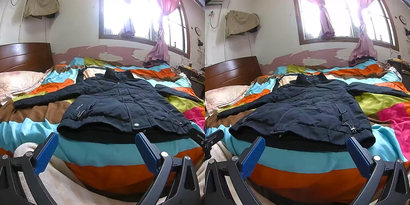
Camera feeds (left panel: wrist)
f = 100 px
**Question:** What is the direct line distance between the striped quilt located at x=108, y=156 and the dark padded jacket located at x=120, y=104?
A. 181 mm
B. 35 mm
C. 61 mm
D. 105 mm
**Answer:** A.

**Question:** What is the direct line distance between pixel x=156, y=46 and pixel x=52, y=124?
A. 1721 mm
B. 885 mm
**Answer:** A.

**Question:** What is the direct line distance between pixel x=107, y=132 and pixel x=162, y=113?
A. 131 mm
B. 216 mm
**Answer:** B.

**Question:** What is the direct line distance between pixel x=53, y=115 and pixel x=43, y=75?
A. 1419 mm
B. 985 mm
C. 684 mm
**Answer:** C.

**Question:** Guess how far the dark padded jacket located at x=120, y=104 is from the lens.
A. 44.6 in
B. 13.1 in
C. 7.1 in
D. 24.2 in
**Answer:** B.

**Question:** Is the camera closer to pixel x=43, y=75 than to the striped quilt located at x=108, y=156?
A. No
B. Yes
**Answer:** A.

